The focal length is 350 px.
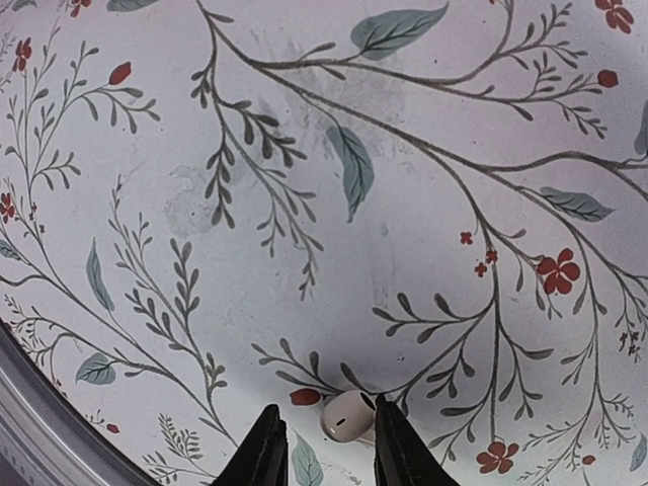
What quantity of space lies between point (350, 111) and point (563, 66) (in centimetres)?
7.0

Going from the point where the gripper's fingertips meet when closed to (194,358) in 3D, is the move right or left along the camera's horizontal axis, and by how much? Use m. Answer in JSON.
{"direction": "left", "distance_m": 0.048}

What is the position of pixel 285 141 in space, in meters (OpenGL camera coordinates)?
(-0.012, 0.029, -0.097)

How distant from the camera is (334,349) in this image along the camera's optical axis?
10.4 cm

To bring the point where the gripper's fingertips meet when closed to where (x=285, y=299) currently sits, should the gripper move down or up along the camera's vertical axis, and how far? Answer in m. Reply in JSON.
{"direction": "up", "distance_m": 0.035}

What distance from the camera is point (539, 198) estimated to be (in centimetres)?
8.8

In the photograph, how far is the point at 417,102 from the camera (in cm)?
8.9

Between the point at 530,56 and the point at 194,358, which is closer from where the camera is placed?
the point at 530,56

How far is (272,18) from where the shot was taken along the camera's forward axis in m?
0.091

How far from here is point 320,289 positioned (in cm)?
10.1

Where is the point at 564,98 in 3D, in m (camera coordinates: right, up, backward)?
(0.073, 0.043, -0.082)

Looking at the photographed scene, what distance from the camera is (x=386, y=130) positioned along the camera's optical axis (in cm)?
9.2

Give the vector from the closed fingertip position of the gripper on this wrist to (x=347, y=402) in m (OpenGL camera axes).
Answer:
(0.006, 0.003, -0.004)

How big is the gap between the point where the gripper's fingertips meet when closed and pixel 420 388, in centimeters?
3.1

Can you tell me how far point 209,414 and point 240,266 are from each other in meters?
0.062

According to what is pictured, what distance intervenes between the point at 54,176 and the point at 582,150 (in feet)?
0.637

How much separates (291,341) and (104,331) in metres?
0.080

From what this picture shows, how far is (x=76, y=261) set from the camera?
0.378 feet

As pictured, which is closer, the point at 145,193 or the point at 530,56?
the point at 530,56

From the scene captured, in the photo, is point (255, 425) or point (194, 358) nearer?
point (255, 425)

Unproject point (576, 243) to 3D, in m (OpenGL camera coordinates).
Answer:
(0.078, -0.001, -0.087)

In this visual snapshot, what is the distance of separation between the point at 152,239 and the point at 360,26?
9.5 cm

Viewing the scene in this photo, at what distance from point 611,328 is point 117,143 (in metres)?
0.186

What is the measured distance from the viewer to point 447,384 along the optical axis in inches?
3.93

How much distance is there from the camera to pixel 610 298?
3.45 inches
